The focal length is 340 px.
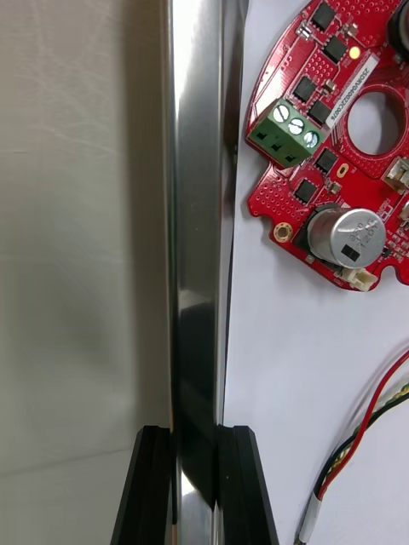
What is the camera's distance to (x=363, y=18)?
0.349 feet

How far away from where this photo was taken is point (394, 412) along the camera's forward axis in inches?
6.40

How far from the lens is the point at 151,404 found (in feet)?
0.41

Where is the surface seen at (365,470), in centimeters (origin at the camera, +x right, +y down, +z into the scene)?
(8.6, 10.2, 17.0)

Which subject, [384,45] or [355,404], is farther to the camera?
[355,404]

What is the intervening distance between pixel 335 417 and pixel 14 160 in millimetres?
163

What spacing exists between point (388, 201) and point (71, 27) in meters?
0.12

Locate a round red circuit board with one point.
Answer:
[328, 146]

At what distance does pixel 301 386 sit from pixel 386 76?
12.2 cm

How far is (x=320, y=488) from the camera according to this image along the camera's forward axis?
165mm

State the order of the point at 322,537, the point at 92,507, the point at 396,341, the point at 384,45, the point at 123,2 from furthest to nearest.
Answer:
1. the point at 322,537
2. the point at 396,341
3. the point at 92,507
4. the point at 384,45
5. the point at 123,2

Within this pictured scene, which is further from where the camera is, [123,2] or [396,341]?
[396,341]

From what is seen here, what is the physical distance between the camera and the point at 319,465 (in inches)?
6.32

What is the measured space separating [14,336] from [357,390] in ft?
0.47

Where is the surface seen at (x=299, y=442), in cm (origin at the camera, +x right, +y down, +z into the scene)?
(4.7, 7.8, 15.3)

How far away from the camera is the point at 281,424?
14.7 centimetres

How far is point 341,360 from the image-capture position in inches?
5.73

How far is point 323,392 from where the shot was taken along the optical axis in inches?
5.83
